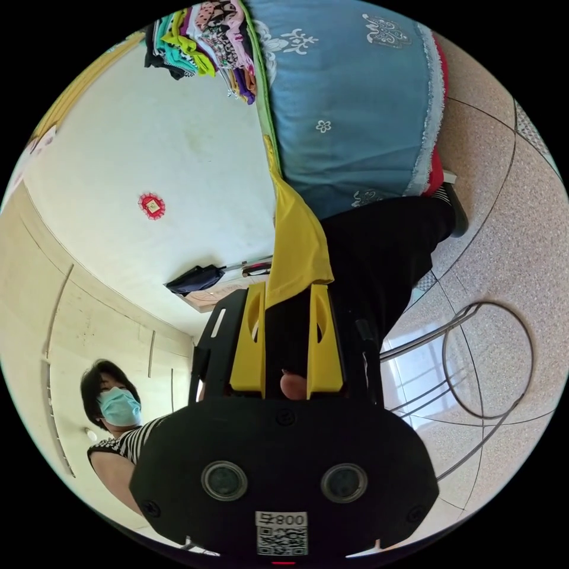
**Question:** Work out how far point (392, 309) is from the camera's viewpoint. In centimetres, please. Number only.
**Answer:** 34

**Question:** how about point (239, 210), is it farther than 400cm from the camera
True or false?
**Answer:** false

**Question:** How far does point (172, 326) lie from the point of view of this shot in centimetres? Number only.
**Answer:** 378

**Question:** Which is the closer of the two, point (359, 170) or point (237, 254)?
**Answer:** point (359, 170)

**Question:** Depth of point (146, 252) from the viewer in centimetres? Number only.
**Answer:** 182

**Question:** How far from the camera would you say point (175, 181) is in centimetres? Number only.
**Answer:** 121

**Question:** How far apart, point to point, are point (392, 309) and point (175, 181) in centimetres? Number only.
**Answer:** 196

